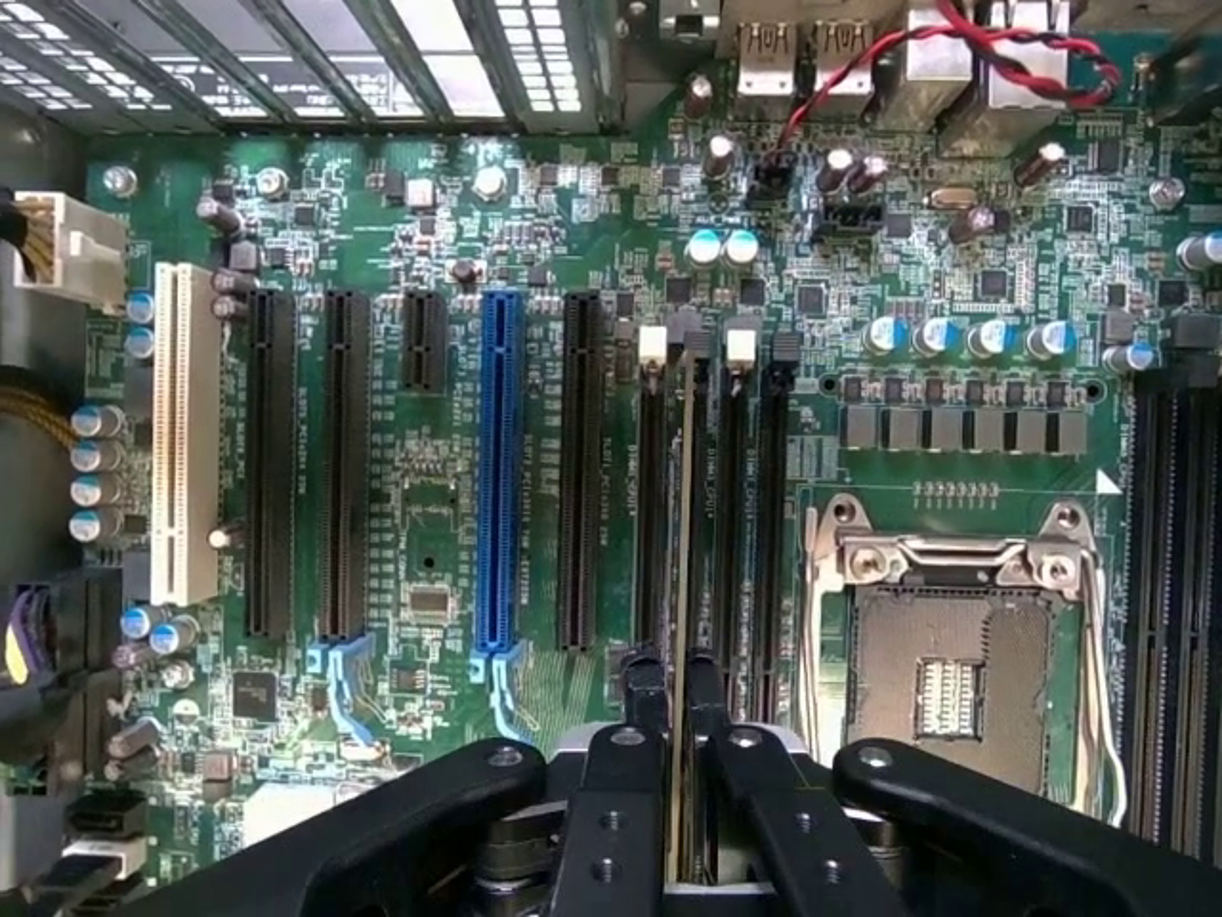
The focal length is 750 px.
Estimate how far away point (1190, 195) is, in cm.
18.8
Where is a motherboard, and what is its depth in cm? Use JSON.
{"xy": [489, 415], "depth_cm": 18.9}
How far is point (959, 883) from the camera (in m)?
0.09
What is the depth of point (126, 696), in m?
0.20
